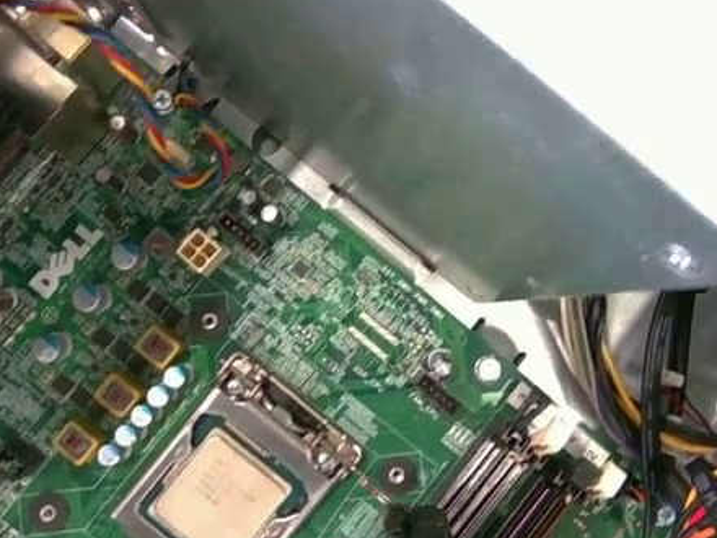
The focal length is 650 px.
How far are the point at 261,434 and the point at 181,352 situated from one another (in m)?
0.035

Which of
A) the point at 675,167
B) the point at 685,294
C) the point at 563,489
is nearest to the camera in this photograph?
the point at 675,167

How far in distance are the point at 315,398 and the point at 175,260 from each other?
62 millimetres

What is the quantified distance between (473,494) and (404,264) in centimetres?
7.5

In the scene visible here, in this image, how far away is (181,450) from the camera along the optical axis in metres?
0.196

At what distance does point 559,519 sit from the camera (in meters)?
0.193

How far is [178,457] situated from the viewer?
19.6 cm

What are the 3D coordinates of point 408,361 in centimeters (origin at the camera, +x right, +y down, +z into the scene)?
(1.6, 2.9, 20.5)

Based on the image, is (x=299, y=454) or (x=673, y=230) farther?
(x=299, y=454)

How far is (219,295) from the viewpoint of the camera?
0.670 ft

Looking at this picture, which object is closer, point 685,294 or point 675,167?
point 675,167

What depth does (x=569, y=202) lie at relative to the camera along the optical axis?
8.7cm

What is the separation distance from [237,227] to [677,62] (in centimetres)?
15.0

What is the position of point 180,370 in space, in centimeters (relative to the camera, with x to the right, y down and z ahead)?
(-5.4, 3.1, 19.5)

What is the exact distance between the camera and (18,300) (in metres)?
0.203

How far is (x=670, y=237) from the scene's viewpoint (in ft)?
0.243

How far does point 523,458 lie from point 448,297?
0.056 m

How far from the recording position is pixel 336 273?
20.6 cm

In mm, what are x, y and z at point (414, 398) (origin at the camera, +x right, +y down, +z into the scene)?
(18, 41, 204)

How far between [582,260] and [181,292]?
13.7cm

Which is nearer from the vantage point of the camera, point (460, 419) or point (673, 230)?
point (673, 230)

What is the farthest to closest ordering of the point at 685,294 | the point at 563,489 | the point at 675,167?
the point at 685,294 → the point at 563,489 → the point at 675,167

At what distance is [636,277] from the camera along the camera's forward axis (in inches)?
3.65
